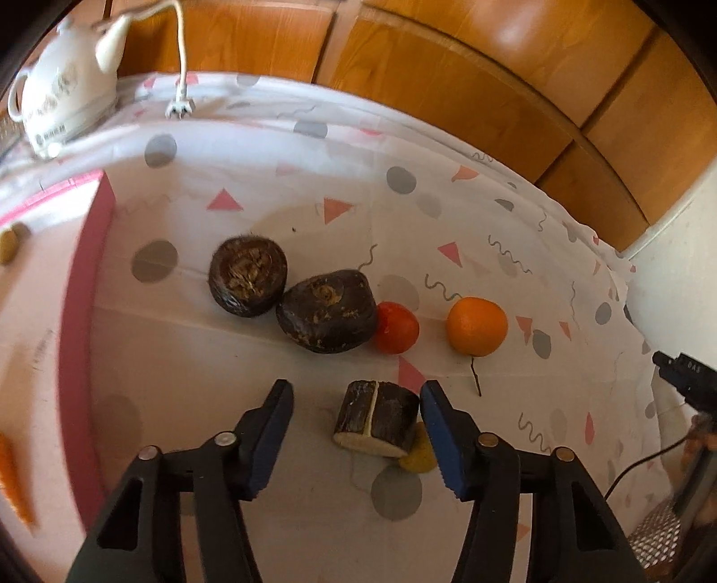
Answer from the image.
What's the depth of the spot at pixel (x=323, y=434) in this frame, in inches?
=> Maybe 4.9 in.
What's the camera depth reading for the spot at pixel (x=447, y=113), in inches?
=> That's 11.6 in.
From where the camera sits, does the spot at pixel (x=420, y=177) lie nearer than the spot at pixel (x=304, y=161)? Return a boolean.
=> false
How far into the scene is the spot at pixel (x=356, y=293), counting from the camera, in inches?
=> Roughly 5.3 in from the viewpoint.
How far away does the spot at pixel (x=261, y=93) sit from the point where this was shot, in inches?
=> The camera is 9.7 in from the spot at pixel (x=261, y=93).
